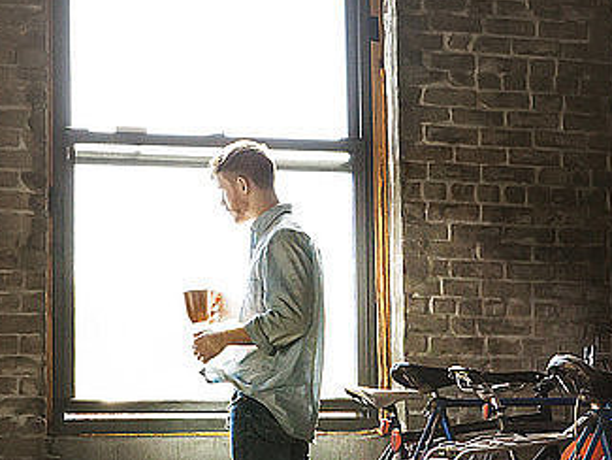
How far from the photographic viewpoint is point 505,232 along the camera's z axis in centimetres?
675

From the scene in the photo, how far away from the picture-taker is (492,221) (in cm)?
673

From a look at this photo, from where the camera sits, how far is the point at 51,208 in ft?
20.7

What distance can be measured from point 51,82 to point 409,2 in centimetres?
156

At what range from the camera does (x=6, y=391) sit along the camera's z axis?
6.04 m

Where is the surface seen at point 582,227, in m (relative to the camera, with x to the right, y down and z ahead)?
(1.19, -0.01, 6.86)

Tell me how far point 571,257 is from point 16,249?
7.81 ft

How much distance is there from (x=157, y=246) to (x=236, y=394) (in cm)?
107

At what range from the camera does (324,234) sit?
6.69 m

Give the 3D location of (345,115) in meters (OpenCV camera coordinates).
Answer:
(0.17, -0.49, 6.76)

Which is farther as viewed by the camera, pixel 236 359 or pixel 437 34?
pixel 437 34

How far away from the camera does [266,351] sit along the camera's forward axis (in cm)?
548

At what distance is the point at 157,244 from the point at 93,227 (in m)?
0.27

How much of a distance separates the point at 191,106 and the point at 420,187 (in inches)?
40.2

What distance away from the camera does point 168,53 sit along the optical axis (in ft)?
21.5

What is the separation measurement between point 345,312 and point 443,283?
16.9 inches

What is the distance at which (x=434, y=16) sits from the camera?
6762 millimetres

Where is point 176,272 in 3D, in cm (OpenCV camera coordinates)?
(-53, 17, 645)

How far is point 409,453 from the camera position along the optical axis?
555cm

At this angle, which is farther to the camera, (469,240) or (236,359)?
(469,240)
